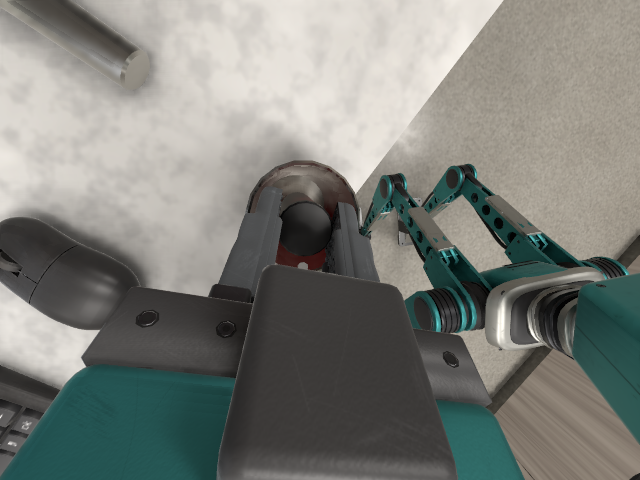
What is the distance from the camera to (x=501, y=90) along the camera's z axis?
3.782 ft

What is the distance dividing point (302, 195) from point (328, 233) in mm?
60

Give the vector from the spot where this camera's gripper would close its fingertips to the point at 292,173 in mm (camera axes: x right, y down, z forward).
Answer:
(-13, -38, 54)

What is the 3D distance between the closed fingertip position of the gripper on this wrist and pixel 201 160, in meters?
0.12

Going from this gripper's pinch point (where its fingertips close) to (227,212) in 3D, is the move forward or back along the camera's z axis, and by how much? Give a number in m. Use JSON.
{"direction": "forward", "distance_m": 0.076}

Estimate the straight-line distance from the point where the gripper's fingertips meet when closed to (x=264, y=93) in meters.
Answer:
0.12

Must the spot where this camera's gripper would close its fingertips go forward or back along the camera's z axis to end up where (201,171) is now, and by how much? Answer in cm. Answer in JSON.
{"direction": "forward", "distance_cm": 6.5}

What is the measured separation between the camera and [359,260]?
11.4 centimetres

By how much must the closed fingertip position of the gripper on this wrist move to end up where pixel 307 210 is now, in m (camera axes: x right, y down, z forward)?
(0.002, -0.001, -0.018)

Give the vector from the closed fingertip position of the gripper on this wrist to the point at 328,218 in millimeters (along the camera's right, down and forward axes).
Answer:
(13, 3, -15)

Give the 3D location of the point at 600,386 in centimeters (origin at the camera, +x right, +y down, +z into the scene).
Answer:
(31.4, 16.4, 30.2)

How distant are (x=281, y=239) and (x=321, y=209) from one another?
2.6 cm

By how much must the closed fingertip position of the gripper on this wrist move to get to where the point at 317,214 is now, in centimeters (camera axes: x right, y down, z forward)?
(0.7, 0.1, -1.6)

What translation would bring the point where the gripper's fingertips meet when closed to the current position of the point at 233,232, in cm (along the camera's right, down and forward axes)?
(-6.8, 0.8, 8.0)

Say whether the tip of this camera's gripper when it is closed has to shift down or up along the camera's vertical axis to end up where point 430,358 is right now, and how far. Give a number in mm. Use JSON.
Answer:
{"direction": "down", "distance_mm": 47}

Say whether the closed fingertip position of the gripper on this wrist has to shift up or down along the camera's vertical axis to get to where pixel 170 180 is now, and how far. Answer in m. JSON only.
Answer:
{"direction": "up", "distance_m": 0.034}

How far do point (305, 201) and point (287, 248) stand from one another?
0.087 ft

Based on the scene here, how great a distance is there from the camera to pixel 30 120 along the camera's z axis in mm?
197

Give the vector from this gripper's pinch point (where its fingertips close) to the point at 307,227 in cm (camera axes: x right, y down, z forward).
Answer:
(0.2, 0.8, -1.5)

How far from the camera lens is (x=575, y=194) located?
4.353 feet
